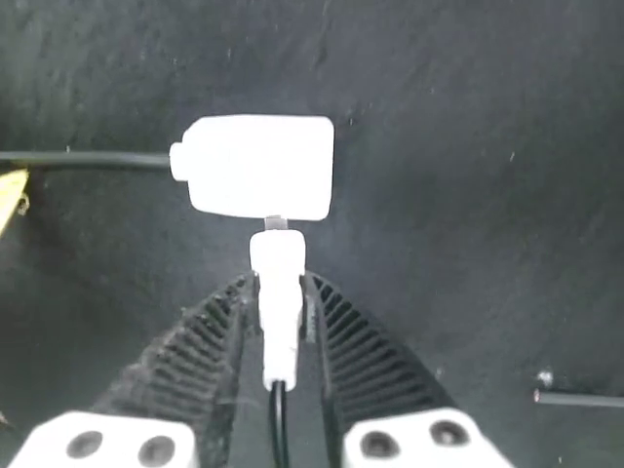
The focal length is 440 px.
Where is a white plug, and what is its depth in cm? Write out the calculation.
Pixel: (277, 322)
Edge pixels: (276, 230), (276, 379)
Apparent size = 379 − 230 = 149 px
True size ≈ 4.2 cm
Depth = focal length × true size ÷ apparent size = 440 × 4.2 ÷ 149 = 12.4 cm
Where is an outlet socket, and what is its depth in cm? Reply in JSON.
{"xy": [258, 166], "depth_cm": 14.6}
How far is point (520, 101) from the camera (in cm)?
15.0
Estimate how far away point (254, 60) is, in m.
0.15
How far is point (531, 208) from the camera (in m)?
0.17
